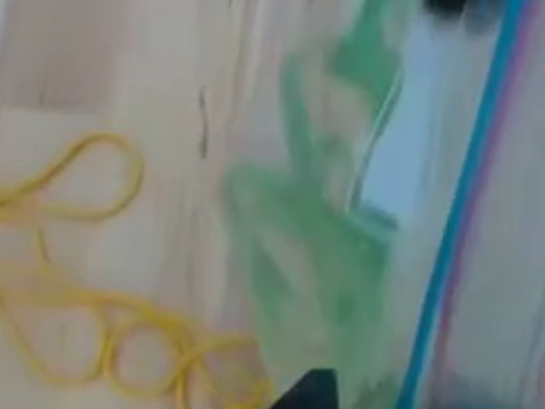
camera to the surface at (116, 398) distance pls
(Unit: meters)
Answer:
0.245
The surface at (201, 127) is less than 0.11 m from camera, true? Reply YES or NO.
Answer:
NO
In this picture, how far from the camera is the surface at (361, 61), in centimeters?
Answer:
27.5
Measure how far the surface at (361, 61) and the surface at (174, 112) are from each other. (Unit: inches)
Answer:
2.8
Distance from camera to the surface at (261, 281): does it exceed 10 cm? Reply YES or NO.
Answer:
YES
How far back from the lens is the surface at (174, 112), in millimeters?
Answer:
277
